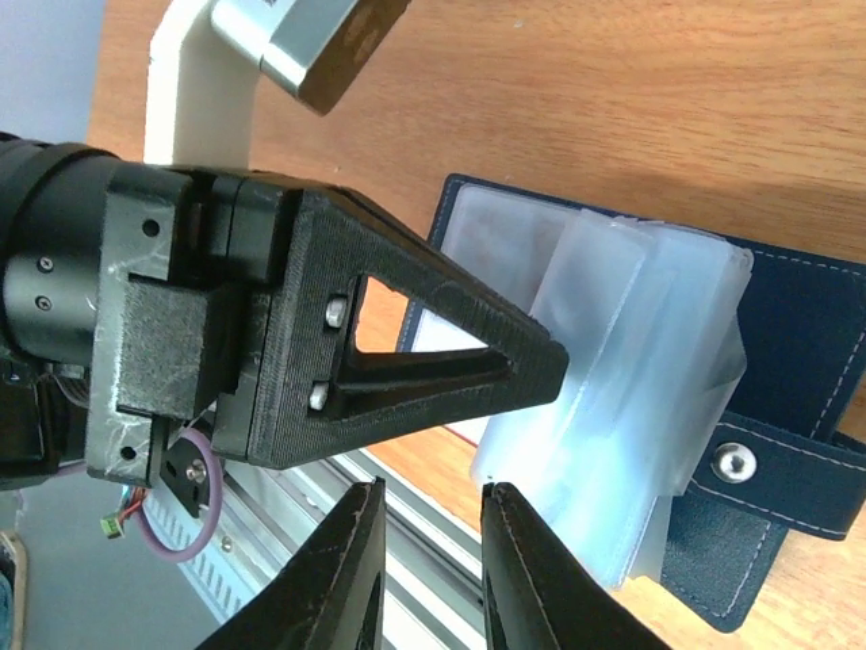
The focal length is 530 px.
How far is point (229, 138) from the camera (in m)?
0.128
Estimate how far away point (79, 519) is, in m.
0.496
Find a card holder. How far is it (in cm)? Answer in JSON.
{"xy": [801, 312], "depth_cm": 14.1}
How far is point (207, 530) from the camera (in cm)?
32.5
